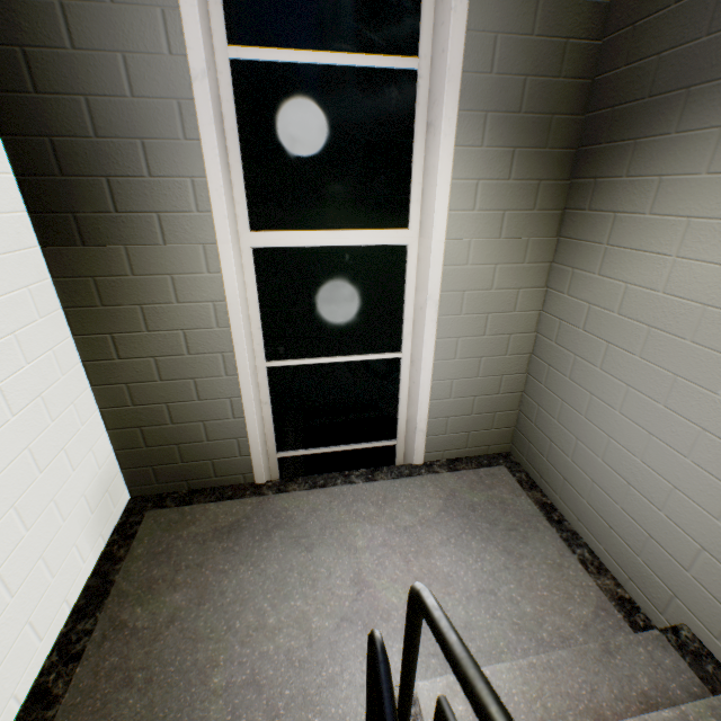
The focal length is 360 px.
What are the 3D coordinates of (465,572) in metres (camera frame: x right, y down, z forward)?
(0.62, 1.24, 2.11)

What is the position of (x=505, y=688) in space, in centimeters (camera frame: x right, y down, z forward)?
(59, 135, 148)

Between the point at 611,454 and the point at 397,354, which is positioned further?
the point at 397,354

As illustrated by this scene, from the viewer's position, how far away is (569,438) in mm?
2375

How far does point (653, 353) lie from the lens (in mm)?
1764

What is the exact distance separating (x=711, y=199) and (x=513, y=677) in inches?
84.4

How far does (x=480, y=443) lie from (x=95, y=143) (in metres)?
3.13

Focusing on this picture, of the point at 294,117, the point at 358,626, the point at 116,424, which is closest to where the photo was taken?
the point at 358,626

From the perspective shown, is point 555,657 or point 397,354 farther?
point 397,354

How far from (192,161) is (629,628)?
327 cm

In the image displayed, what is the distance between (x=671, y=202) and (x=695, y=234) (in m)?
0.20

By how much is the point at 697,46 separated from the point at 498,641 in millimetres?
2797

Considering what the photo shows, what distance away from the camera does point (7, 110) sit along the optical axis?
164 cm

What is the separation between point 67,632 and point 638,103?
3864mm

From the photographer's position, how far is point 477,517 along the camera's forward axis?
247 cm

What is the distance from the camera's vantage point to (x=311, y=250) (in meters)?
2.30

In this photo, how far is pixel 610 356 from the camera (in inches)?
79.4

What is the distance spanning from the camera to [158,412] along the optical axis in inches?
94.0

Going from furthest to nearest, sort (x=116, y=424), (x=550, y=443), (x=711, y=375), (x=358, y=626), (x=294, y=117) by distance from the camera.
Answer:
(x=550, y=443) → (x=116, y=424) → (x=294, y=117) → (x=358, y=626) → (x=711, y=375)

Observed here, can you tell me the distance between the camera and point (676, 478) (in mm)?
1698

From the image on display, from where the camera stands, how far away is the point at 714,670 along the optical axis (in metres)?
1.54

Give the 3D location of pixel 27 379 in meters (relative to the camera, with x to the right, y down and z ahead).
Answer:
(-1.60, 0.09, 1.73)
